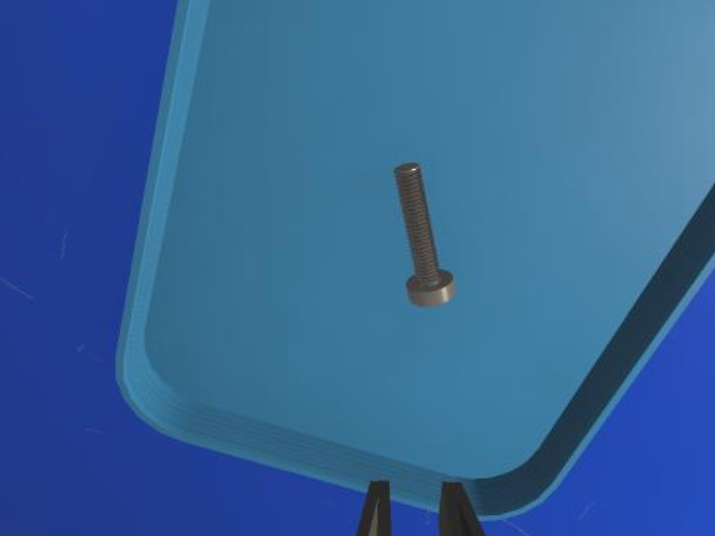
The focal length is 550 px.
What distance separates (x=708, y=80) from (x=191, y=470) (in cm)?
28.7

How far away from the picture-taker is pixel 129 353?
0.23 meters

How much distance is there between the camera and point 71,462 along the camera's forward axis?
29.1cm

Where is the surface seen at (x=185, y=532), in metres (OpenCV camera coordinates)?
(-0.097, 0.149, 0.312)

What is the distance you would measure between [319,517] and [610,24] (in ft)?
0.88

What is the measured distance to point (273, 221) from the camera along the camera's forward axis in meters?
0.22

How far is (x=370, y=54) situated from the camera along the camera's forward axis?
0.637ft

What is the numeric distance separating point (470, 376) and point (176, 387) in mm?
137

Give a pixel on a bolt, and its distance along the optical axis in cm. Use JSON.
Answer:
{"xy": [421, 240], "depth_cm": 20.9}

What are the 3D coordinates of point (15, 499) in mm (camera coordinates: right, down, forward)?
(-189, 128, 306)

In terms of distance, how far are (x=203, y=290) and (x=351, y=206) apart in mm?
75

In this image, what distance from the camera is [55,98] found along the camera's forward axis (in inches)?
8.20

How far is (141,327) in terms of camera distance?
9.52 inches

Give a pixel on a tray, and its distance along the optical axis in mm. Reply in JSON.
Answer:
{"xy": [527, 142], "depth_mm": 205}

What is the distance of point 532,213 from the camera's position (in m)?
0.22

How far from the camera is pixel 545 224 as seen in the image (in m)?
0.22
